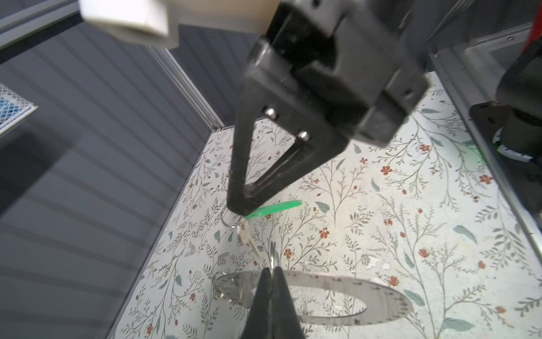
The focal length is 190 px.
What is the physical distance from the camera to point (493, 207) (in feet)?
0.867

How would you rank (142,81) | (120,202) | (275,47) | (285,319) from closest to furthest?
(285,319) → (275,47) → (120,202) → (142,81)

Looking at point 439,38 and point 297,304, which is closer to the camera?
point 297,304

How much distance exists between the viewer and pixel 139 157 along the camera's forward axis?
544mm

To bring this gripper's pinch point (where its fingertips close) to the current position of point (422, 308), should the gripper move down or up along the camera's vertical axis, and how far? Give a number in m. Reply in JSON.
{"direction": "down", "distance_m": 0.113}

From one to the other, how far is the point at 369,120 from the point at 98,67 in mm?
660

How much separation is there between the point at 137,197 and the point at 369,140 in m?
0.617

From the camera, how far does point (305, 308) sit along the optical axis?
0.292 metres

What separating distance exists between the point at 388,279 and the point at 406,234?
71 mm

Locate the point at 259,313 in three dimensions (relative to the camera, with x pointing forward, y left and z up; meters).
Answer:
(0.066, 0.004, -0.047)

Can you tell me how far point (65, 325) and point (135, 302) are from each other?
0.120m

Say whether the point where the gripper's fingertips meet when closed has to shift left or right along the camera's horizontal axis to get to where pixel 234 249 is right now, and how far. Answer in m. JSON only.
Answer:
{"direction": "left", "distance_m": 0.078}

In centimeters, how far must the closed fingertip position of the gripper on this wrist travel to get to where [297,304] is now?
25.7

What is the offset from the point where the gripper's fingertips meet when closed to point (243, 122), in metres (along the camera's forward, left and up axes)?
(0.004, 0.013, 0.073)

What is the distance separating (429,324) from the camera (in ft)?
0.751

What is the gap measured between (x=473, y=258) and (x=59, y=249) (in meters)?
0.715

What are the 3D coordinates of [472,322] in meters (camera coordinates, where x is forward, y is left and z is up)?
(0.216, -0.229, -0.162)

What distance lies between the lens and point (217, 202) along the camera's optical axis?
0.514 meters

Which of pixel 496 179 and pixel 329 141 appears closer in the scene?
pixel 329 141

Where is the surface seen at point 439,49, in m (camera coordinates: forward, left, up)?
(0.475, -0.420, 0.282)

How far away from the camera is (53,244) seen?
38.3 centimetres

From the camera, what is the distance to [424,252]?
0.880ft

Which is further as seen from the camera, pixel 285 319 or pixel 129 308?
pixel 129 308

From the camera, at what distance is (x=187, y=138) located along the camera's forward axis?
2.290 ft

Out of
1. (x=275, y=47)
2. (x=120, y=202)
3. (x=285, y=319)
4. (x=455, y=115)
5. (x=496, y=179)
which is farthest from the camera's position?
(x=120, y=202)

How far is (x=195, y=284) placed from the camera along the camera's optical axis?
0.400 m

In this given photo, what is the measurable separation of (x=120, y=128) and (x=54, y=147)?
0.136 m
